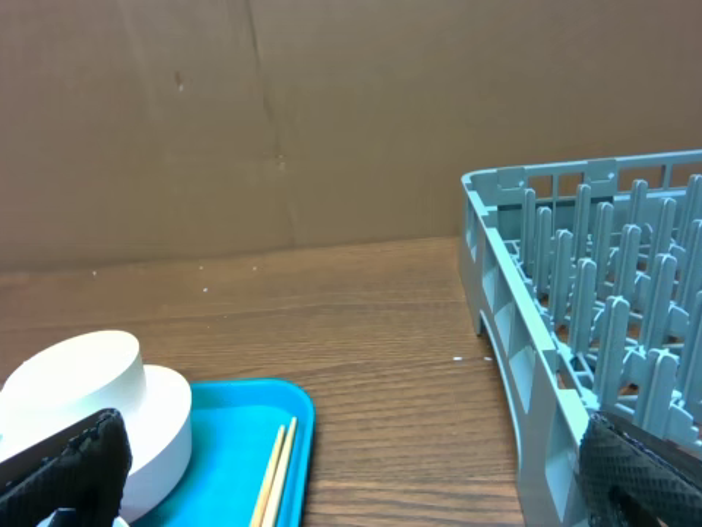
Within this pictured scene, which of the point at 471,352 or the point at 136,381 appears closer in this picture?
the point at 136,381

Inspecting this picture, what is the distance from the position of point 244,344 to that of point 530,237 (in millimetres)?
310

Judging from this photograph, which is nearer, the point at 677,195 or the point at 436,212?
the point at 677,195

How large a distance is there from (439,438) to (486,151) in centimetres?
37.5

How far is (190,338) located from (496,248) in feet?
1.035

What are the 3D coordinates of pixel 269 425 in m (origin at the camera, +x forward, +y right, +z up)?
(0.357, -0.061, -0.121)

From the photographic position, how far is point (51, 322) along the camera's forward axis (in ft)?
1.800

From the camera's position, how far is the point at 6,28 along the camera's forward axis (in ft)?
1.780

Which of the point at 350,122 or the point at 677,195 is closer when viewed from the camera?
the point at 677,195

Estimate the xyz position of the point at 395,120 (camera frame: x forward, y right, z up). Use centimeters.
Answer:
(56.9, 5.4, 17.1)

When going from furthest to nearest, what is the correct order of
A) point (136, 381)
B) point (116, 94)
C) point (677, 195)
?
point (116, 94) → point (677, 195) → point (136, 381)

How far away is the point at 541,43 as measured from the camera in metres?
0.524

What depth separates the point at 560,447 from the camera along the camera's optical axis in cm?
21.4

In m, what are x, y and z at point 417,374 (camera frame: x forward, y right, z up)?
(0.394, 0.055, -0.092)

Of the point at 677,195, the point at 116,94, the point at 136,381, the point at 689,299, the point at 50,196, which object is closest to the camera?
the point at 136,381

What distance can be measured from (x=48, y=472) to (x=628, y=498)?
0.094m

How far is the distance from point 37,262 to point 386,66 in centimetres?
56.1

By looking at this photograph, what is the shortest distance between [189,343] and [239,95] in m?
0.295

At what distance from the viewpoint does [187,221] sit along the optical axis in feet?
2.107

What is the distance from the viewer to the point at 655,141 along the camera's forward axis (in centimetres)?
56.5

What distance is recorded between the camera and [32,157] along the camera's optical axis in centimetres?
61.2

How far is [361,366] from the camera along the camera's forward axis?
1.353ft

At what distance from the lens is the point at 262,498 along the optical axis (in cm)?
29.7
